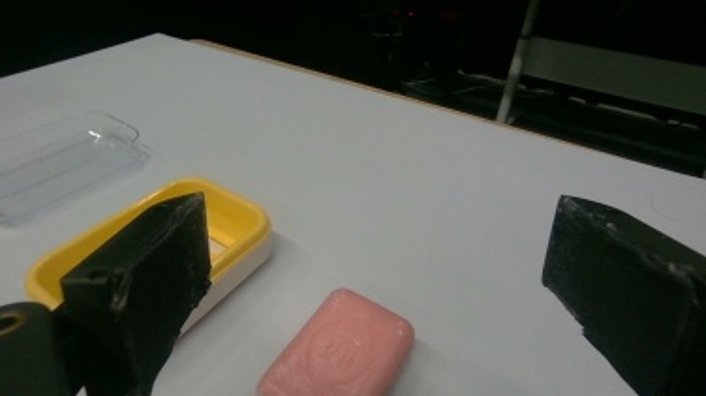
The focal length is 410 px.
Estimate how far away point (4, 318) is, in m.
0.061
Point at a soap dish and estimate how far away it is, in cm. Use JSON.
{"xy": [21, 173], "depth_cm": 37.1}
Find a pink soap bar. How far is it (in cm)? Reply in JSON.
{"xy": [329, 380], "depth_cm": 19.1}
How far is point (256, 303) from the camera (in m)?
0.260
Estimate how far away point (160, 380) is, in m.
0.219
